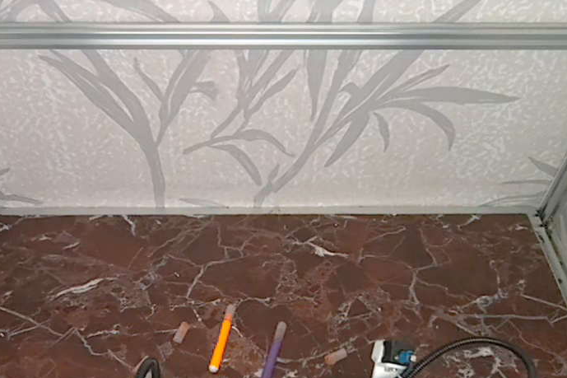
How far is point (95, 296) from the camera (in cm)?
110.7
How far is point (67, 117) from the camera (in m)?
1.109
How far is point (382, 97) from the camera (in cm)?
108.7
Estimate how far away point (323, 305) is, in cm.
109.5
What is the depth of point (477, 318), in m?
1.076
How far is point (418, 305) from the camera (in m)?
1.096
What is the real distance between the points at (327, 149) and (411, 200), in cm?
23.3
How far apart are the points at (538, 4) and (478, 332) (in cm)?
54.1
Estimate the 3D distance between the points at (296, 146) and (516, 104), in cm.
40.2
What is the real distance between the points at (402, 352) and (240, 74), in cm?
57.7
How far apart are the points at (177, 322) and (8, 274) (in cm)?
34.3
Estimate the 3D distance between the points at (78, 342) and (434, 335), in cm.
61.5
